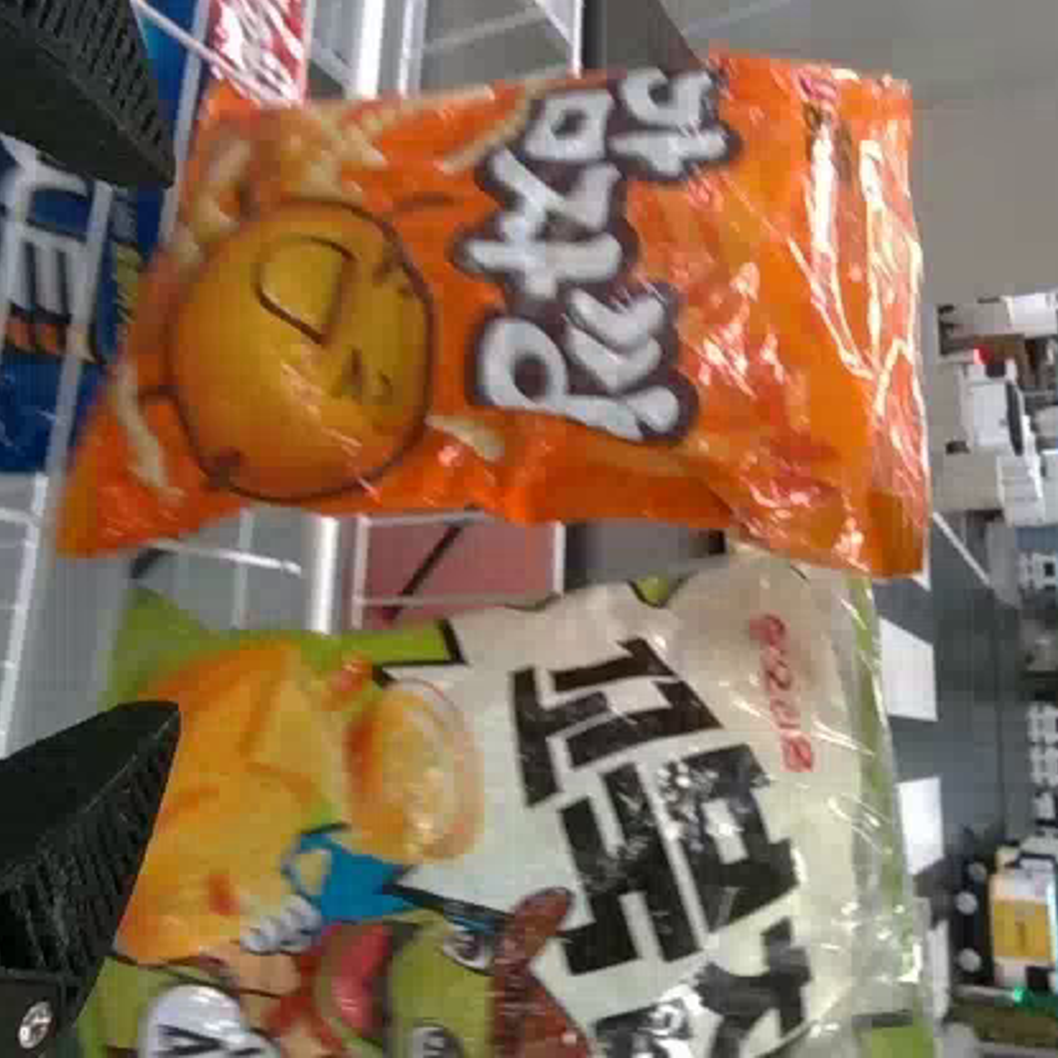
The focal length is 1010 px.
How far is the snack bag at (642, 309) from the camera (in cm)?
26.9
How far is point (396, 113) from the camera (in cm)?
28.3
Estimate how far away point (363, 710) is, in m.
0.25
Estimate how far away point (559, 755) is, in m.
0.24
